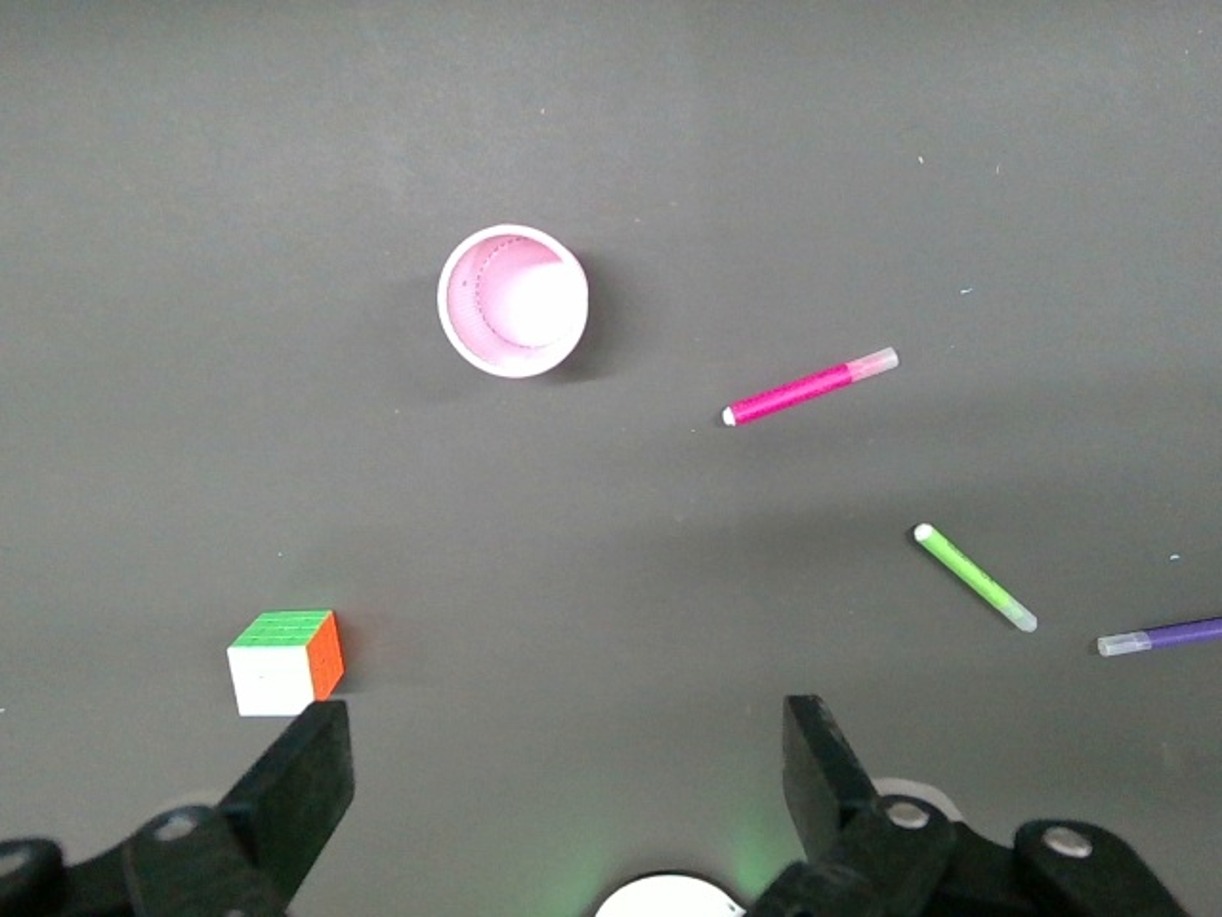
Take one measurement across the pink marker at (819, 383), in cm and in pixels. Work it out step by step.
Real span ≈ 13.7 cm
Edges: (722, 419), (896, 355)
Span in the image = √((896 - 722)² + (419 - 355)²) = 185 px
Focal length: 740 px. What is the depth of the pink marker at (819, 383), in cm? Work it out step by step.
Distance = focal length × real span / span in the image = 740 × 13.7 / 185 = 54.8 cm
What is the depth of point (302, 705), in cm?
56.7
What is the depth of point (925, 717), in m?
0.635
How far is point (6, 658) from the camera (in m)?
0.624
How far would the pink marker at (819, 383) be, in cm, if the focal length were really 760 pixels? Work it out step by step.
Distance = focal length × real span / span in the image = 760 × 13.7 / 185 = 56.3 cm
